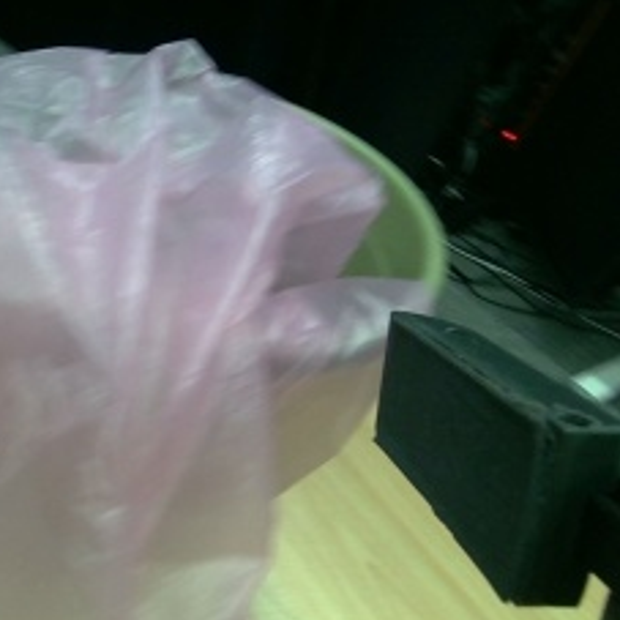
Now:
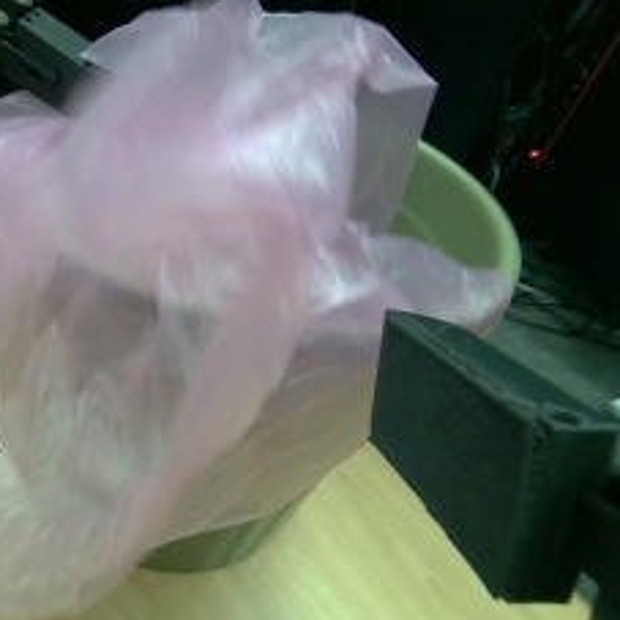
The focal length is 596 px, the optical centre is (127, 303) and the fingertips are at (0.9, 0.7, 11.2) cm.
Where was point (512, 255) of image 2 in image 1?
[436, 262]
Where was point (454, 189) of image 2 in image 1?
[396, 199]
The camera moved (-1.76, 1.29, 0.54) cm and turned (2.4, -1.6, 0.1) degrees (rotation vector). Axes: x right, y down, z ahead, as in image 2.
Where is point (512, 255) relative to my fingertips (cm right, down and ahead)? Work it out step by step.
In image 1: (436, 262)
Lens distortion: small
Corrected for the turn = (436, 262) rotated by (-2.4, 1.6, -0.1) degrees = (457, 286)
Parallax in x = 457 - 512 = -55 px
Pixels from centre = 457 - 127 = 330 px
Depth = (focal length × move right - pixels from centre × move ahead) / parallax = (596 × (-1.76) - 330 × 0.54) / (-55) = (-1048.96 - 178.2) / (-55) = -1227.16 / (-55) = 22.3 cm
Right of the camera = (x - centre x) × depth / focal length = (512 - 127) × 22.3 / 596 = 14.4 cm
Down from the camera = (y - centre y) × depth / focal length = (255 - 303) × 22.3 / 596 = -1.8 cm
From the fingertips = (right, down, depth) - fingertips = (14.4, -1.8, 22.3) - (0.9, 0.7, 11.2) = (13.5, -2.5, 11.1) cm
Between the fingers? no
